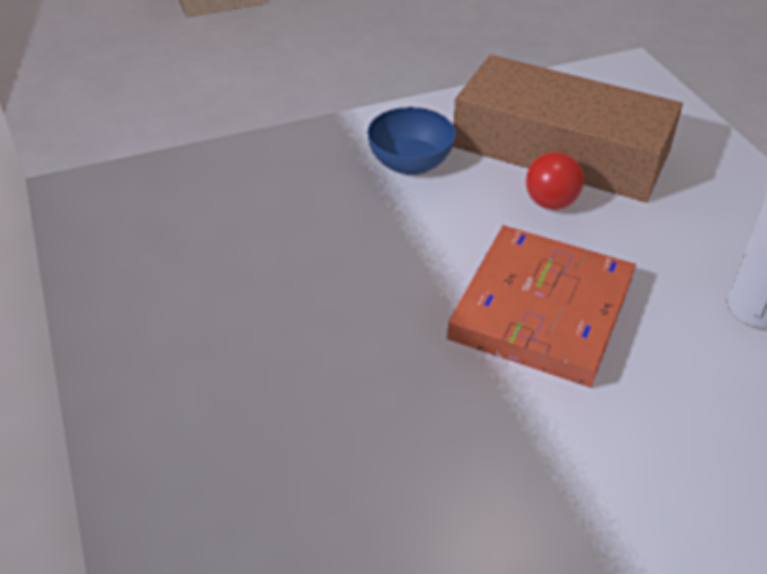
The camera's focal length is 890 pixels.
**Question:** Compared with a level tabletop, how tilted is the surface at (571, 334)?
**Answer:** about 0 deg

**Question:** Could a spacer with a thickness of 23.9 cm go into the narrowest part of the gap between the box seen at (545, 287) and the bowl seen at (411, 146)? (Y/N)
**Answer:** N

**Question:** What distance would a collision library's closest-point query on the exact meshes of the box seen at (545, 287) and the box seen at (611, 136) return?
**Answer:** about 11.7 cm

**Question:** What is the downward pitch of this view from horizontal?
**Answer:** about 45 deg

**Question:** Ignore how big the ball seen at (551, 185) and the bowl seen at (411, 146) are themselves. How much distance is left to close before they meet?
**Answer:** about 8.3 cm

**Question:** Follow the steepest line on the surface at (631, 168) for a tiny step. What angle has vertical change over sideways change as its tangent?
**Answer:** about 90 deg

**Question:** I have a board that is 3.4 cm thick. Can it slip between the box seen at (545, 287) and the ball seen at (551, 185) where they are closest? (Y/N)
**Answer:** Y

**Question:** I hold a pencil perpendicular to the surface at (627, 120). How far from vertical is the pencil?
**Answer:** about 0 deg

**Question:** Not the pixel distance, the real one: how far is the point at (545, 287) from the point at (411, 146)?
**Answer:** about 25.7 cm

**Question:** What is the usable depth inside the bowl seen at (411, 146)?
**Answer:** about 3.1 cm

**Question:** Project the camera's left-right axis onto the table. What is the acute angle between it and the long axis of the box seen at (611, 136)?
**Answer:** about 26 deg

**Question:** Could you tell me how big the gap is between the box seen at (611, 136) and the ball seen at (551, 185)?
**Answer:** about 1.5 cm

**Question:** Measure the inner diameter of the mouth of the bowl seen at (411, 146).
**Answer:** about 8.8 cm

